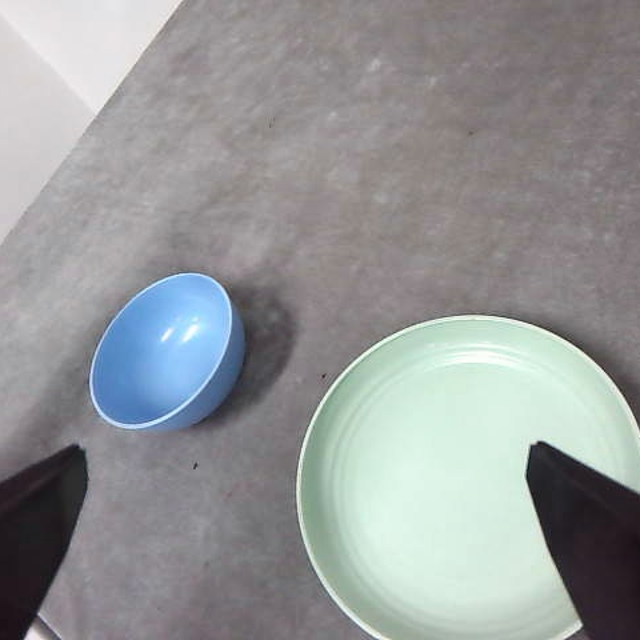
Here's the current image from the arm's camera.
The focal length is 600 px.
For the blue bowl @ column 167, row 363, the width is 131 millimeters.
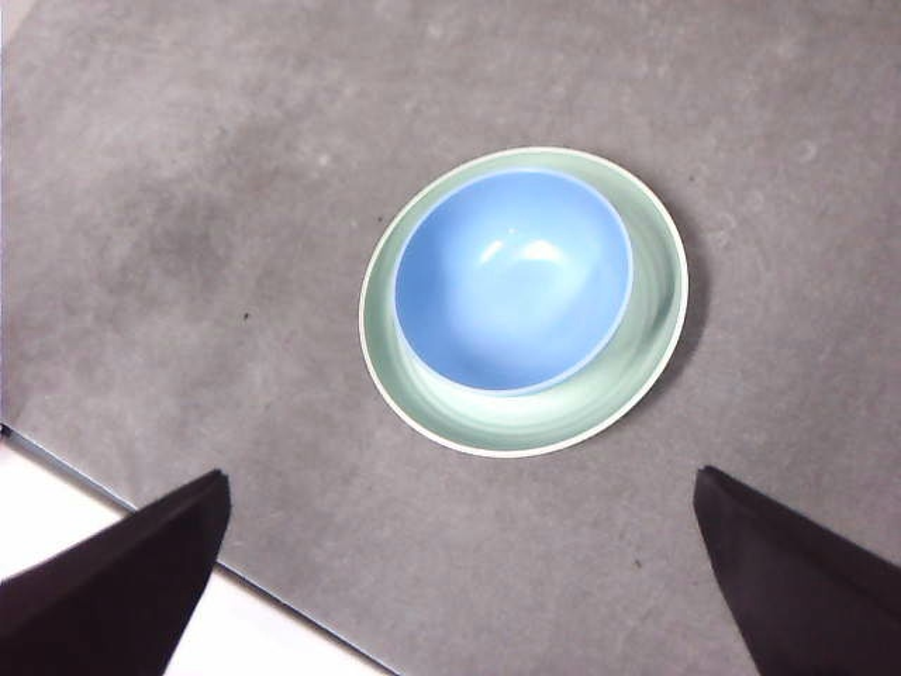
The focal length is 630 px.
For the green plate @ column 470, row 421, the width is 199 millimeters.
